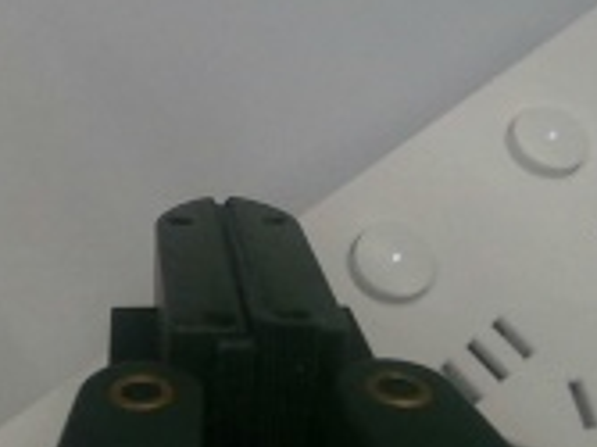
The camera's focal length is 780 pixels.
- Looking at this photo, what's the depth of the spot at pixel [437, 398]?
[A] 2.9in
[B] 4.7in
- A
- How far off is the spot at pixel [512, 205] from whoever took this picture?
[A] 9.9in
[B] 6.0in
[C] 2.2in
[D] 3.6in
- B
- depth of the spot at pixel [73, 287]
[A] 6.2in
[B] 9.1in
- A
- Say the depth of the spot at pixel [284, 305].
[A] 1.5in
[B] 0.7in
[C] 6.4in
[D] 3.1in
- D
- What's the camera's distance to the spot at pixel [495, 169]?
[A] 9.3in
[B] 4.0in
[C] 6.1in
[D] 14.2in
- C
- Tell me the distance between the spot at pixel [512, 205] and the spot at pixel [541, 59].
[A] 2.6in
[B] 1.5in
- B
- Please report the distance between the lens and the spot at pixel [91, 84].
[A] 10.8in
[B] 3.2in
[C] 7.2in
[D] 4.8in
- C
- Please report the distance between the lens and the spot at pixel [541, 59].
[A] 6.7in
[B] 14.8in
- A
